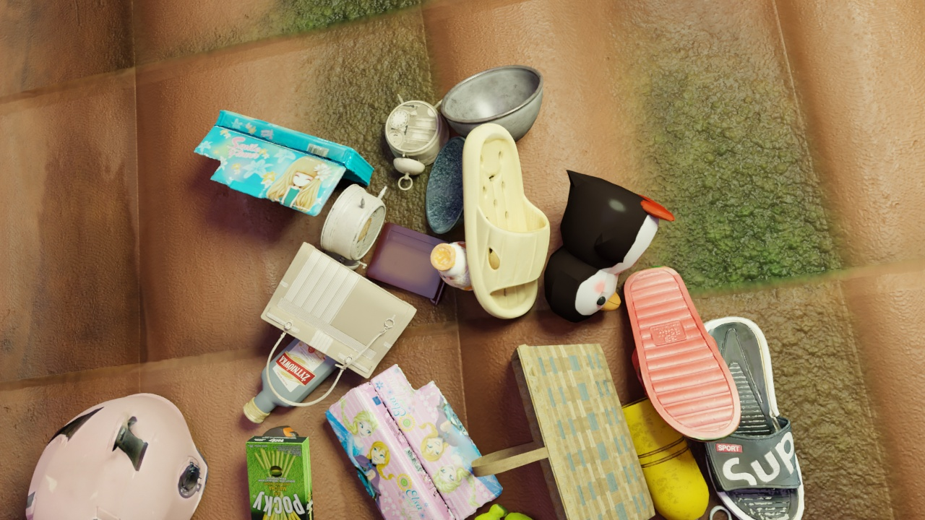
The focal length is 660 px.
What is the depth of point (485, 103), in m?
0.890
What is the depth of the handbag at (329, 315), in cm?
90.0
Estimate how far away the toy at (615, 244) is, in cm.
85.2
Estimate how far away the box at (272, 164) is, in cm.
95.1
